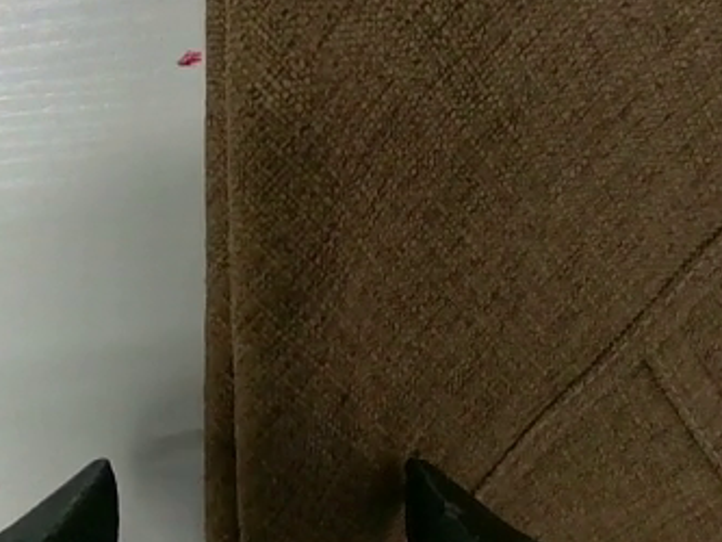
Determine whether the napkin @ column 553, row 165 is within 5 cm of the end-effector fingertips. no
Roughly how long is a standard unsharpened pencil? A standard unsharpened pencil is about 19 cm (7.5 inches) long.
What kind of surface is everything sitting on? It's a smooth, pale grey or white surface with a slight sheen.
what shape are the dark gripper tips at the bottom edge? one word Pointed
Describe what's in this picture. A close-up of folded brown woven fabric on a pale surface, with a small red mark near the top left and two dark gripper tips at the bottom edge.
